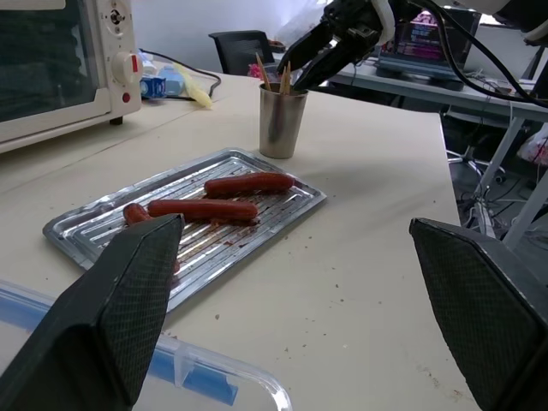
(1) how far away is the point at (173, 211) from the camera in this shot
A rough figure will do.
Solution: About 29 cm
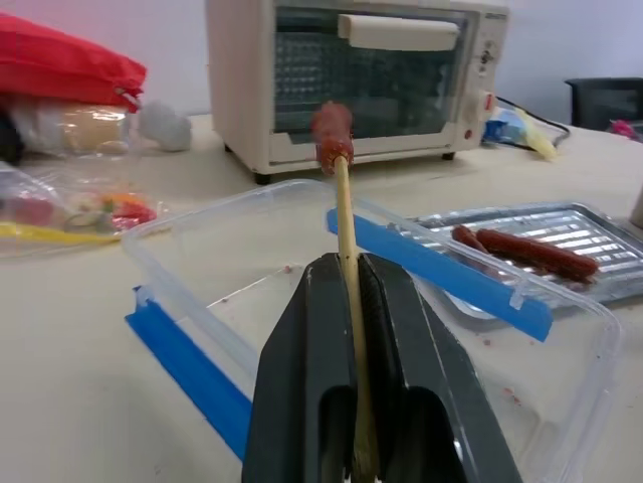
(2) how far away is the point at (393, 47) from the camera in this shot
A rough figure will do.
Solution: About 38 cm
